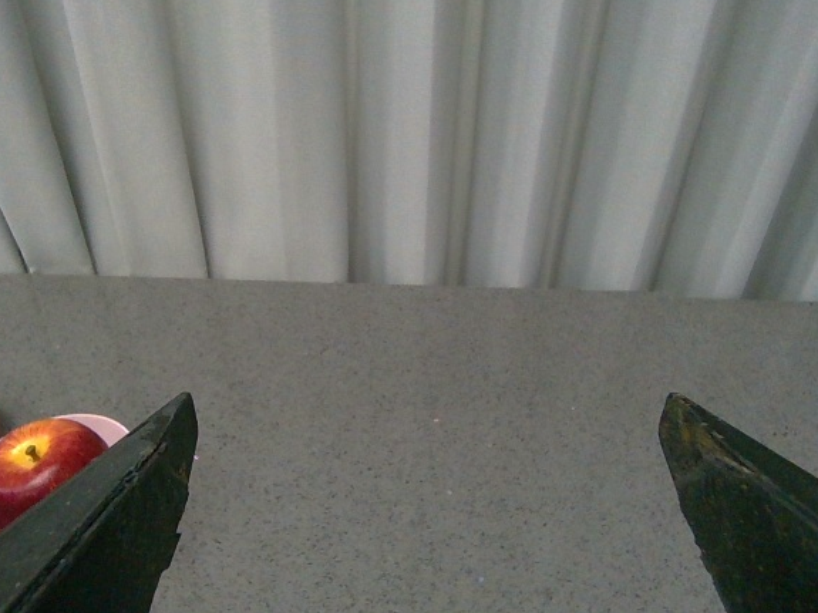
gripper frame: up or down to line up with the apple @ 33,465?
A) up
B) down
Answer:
B
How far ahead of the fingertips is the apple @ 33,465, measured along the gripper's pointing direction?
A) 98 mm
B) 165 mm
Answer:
B
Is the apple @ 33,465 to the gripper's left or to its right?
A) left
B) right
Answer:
A
